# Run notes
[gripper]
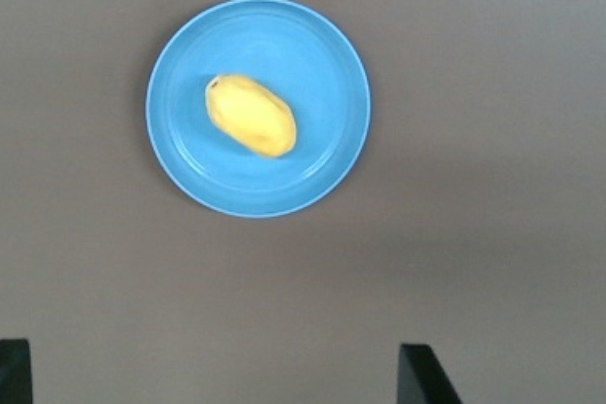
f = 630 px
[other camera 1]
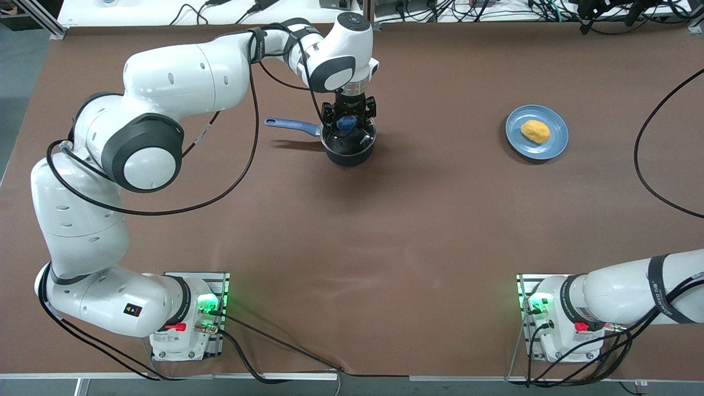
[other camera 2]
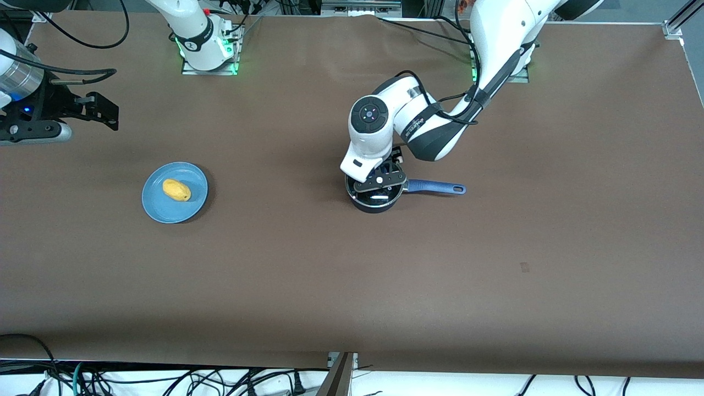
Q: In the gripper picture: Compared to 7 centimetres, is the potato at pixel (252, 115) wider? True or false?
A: false
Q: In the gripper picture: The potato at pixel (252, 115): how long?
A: 8.7 centimetres
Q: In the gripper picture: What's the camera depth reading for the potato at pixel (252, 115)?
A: 51.6 centimetres
